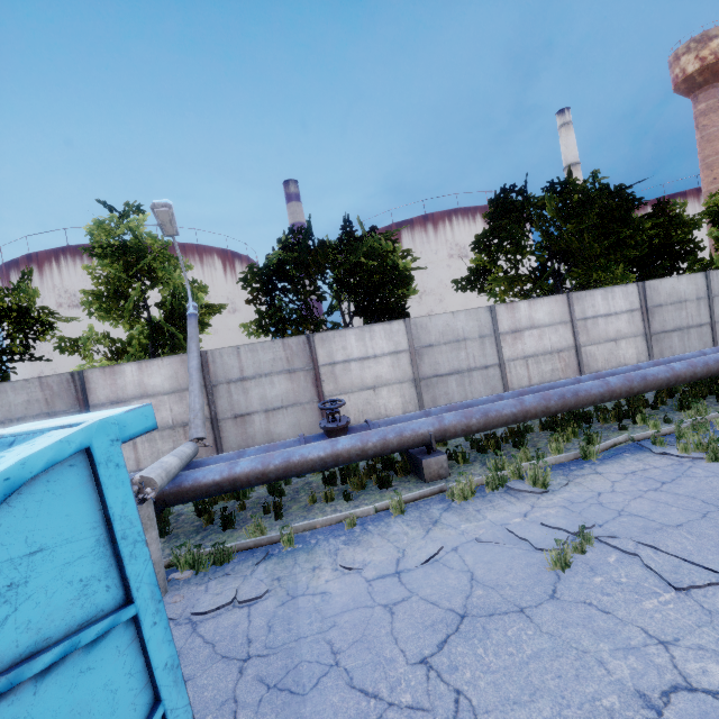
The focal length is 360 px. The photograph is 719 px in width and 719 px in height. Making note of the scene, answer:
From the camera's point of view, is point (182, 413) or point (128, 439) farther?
point (182, 413)

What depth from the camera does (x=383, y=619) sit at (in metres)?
3.98

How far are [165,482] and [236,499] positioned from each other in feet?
10.3

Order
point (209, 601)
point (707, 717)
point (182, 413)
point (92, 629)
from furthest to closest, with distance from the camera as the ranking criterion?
point (182, 413), point (209, 601), point (707, 717), point (92, 629)

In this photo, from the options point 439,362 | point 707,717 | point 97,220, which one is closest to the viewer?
point 707,717

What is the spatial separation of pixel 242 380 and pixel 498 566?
750 cm

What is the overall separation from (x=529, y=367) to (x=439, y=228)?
7421 centimetres

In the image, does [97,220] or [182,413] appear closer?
[182,413]

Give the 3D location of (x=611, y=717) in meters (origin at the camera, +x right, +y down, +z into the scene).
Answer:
(1.85, 2.62, 2.64)

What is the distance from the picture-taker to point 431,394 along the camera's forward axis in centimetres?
1091

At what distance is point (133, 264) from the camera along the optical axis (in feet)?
47.5

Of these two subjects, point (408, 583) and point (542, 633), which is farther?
point (408, 583)

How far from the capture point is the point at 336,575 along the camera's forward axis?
493 cm

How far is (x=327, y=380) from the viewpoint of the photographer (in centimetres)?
1023

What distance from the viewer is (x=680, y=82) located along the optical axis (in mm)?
58625

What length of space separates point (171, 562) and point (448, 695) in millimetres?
4882

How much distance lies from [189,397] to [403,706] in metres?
7.44

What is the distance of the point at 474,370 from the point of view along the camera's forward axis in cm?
1123

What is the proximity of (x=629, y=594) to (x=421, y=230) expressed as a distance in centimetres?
8249

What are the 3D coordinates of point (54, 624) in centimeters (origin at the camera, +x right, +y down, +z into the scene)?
(-145, 126, 171)

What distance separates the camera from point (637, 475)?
248 inches

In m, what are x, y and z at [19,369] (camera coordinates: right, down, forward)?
(-63.69, 1.79, 67.38)

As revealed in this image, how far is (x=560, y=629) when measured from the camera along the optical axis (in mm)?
3457
